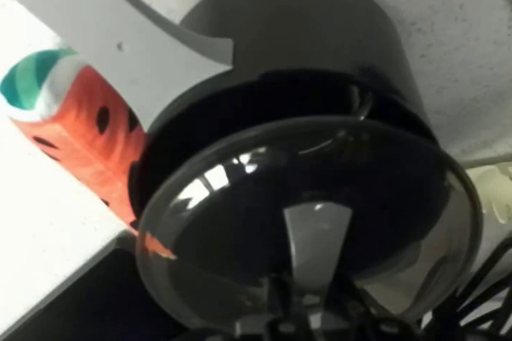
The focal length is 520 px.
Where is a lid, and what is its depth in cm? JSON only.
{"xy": [313, 187], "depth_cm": 14.9}
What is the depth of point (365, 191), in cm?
15.0
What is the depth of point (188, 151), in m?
0.16
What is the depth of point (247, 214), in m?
0.16
